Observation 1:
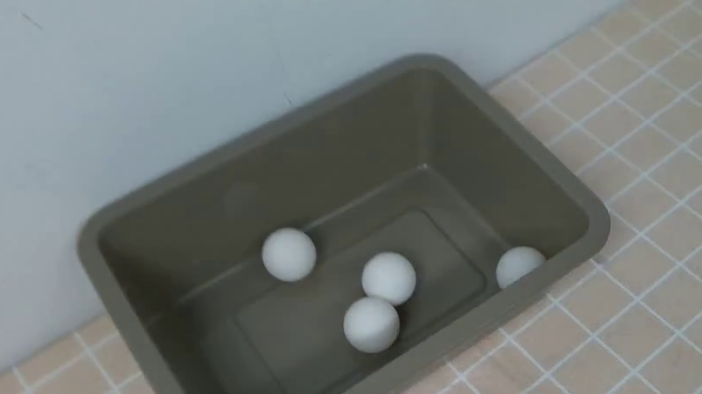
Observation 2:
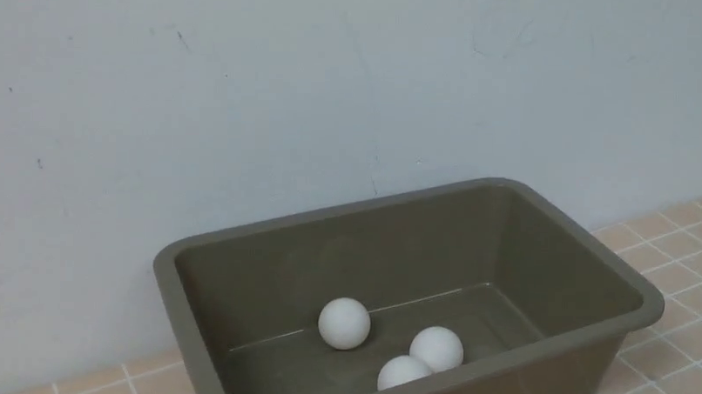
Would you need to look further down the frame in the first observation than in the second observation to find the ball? no
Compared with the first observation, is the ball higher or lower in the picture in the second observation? lower
